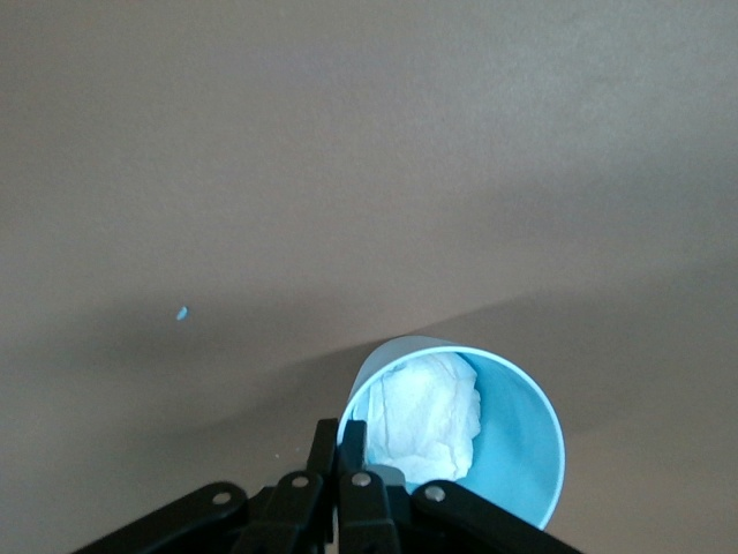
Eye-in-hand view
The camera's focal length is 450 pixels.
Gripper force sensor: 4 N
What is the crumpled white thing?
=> It looks like a wad of tissue or cloth.
depth of pixel x=245, y=523
Measure in centimetres. Number only.
=> 10.7
I want to know how far the white wad at x=427, y=420 is from pixel x=47, y=320. Measure in centimetres. Number only.
=> 19.3
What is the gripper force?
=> The gripper force is 4 N.
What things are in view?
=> A cup with a white wad inside, a tiny light blue bit, and a black gripper on a plain surface.
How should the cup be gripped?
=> Gently, by its rim
Please report the distance between the lens and the white wad at x=427, y=420. Measure in centimetres. Number only.
=> 18.8
